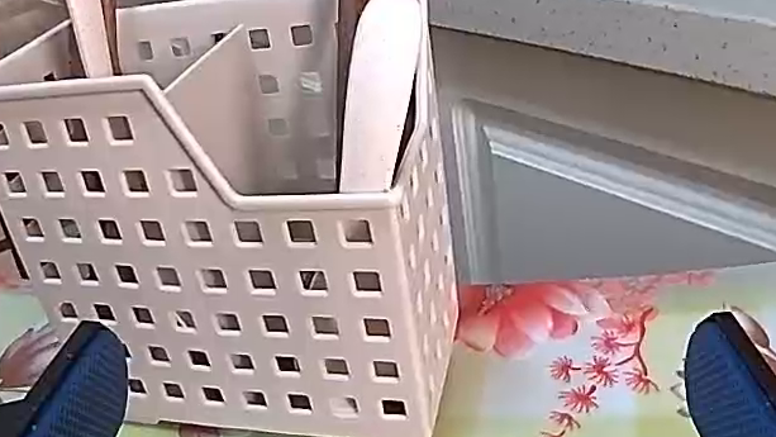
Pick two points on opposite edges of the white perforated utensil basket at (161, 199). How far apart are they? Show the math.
True span ≈ 15.9 cm
Opposite edges: (183, 2), (228, 427)
Span in pixels = sqrt((228 - 183)^2 + (427 - 2)^2) = 427 px
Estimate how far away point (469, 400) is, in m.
0.28
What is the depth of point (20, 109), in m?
0.22
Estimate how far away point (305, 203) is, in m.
0.21
